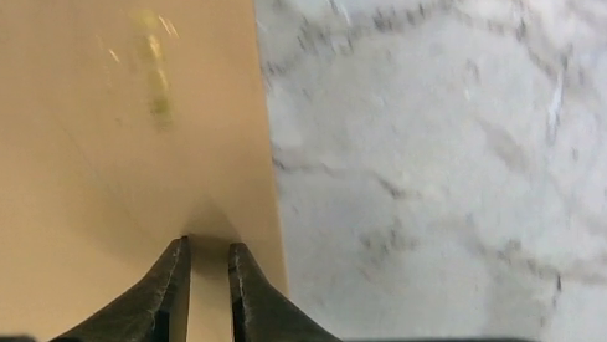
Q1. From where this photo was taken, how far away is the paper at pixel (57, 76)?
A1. 12.6 cm.

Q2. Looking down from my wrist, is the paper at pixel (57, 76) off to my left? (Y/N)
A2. Y.

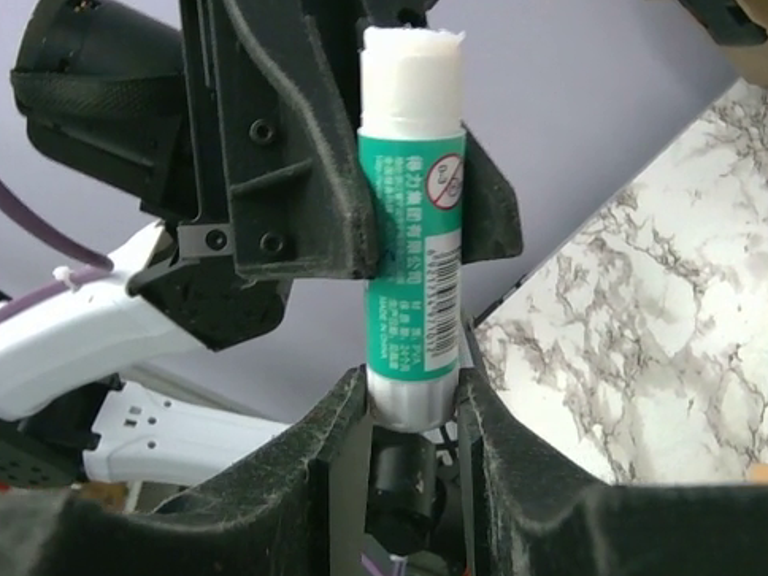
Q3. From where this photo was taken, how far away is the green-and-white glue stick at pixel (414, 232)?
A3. 10.9 cm.

